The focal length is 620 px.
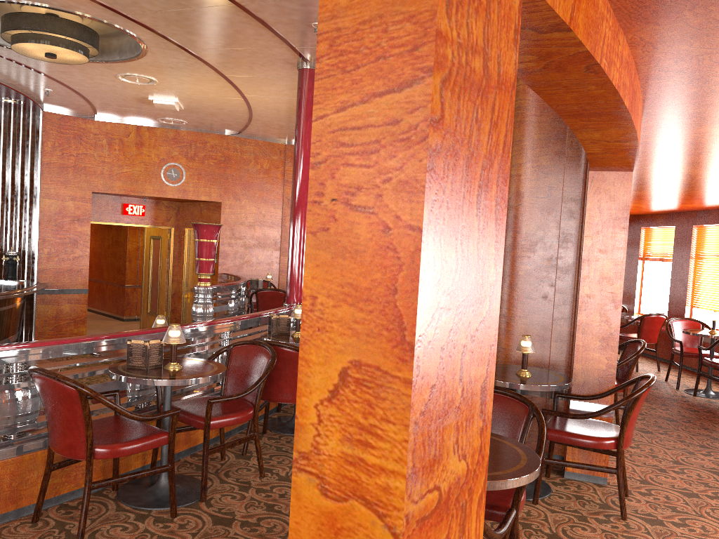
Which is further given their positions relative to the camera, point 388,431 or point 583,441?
point 583,441

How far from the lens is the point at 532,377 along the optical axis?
386 cm

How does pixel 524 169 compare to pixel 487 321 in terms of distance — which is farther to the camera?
pixel 524 169

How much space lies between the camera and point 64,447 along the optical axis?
2.94 metres

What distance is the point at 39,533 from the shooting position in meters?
2.99

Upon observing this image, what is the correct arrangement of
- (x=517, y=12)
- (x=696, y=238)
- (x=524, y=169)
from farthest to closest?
(x=696, y=238) > (x=524, y=169) > (x=517, y=12)

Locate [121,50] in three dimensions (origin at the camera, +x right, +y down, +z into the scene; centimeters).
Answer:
(-240, -231, 629)

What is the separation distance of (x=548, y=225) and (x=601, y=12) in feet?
9.15

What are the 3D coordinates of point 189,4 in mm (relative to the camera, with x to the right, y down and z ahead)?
(-1284, -2063, 4693)

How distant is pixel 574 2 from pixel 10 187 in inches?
366

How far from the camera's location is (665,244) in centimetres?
963

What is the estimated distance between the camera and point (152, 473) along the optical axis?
3.15m

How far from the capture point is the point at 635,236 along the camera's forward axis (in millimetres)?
10278

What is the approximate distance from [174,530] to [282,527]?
21.2 inches

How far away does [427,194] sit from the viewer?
3.45 ft

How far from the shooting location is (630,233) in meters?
10.4

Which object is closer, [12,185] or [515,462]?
[515,462]

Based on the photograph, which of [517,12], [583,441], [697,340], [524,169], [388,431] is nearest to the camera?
[388,431]

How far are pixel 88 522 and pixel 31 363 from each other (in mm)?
1453

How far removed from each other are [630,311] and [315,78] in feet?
33.6

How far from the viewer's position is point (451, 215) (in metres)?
1.13

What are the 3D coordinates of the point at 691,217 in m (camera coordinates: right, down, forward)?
(4.78, -0.88, 8.95)

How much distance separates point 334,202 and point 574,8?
2.96 feet
